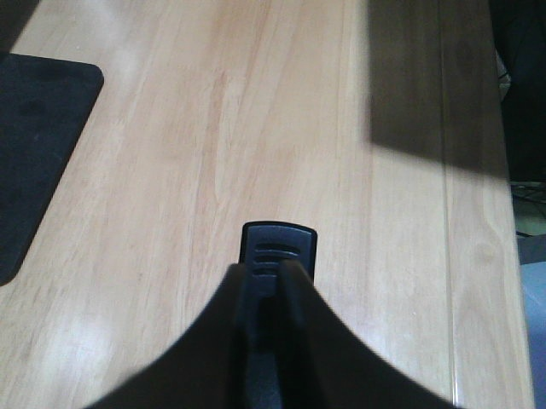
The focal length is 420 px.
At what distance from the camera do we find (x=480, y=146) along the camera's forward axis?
28.6 cm

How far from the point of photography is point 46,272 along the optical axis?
249 millimetres

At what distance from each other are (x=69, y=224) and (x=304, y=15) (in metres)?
0.240

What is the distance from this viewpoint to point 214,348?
0.075 m

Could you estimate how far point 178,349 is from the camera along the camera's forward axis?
75 millimetres

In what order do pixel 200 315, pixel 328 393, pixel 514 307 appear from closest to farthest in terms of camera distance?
pixel 328 393, pixel 200 315, pixel 514 307

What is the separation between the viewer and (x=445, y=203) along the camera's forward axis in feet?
0.879

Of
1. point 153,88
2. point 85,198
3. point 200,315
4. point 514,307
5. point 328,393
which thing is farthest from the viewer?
point 153,88

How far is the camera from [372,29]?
1.108 ft

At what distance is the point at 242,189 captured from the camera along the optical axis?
274mm

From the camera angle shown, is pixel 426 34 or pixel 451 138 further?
pixel 426 34

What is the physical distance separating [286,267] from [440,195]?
0.633 feet

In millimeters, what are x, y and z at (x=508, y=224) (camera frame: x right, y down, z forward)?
(152, 22, 261)

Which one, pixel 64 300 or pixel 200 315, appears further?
pixel 64 300

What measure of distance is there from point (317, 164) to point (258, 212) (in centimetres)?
5.3

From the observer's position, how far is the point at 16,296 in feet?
0.795

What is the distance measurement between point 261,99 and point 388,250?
13.8 centimetres

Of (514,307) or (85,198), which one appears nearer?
(514,307)

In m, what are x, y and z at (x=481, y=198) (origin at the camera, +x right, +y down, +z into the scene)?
(0.139, 0.007, 0.269)

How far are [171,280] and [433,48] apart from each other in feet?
0.846

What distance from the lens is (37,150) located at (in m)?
0.278

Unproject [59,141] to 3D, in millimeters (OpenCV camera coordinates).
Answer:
(-133, -31, 281)

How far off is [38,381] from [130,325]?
0.053 m
